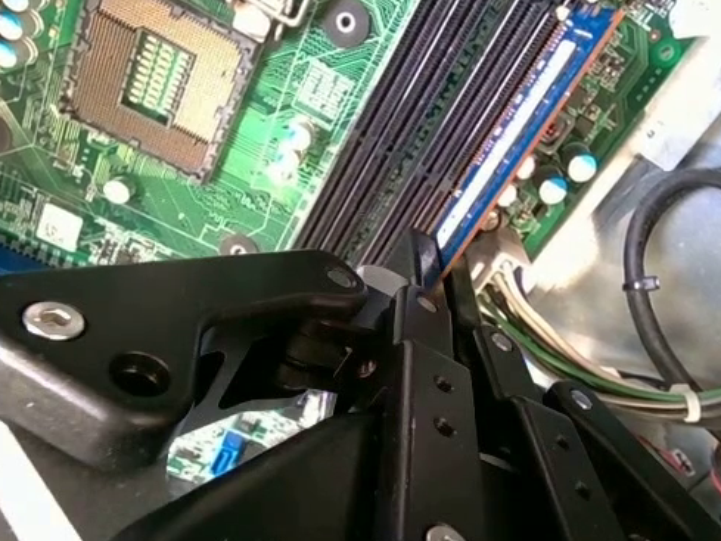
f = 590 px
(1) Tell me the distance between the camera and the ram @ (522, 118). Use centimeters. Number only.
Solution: 14.0
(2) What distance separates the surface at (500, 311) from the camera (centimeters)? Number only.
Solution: 15.4
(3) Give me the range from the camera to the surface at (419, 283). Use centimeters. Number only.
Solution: 13.0
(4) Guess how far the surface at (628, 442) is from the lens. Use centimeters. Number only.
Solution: 10.3
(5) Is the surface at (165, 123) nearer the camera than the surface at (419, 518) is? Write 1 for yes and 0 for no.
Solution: 0
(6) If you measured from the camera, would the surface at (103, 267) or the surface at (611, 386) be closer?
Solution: surface at (103, 267)
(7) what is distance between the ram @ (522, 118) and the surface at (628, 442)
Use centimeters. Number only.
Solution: 7.9
